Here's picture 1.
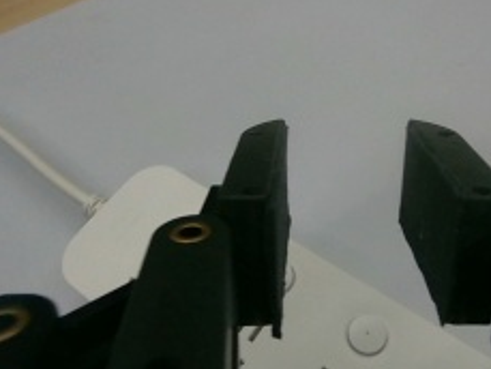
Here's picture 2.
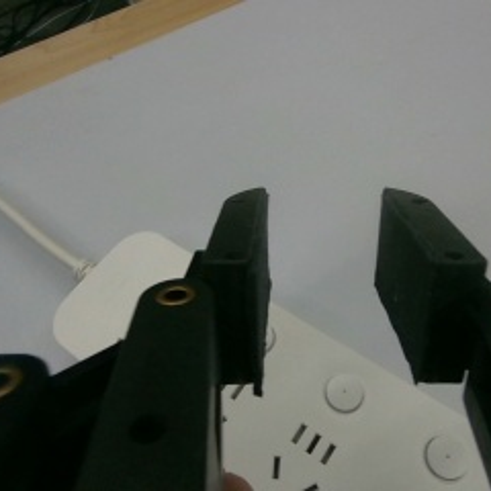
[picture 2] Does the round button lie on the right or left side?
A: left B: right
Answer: B
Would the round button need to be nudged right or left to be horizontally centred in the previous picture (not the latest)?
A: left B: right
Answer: A
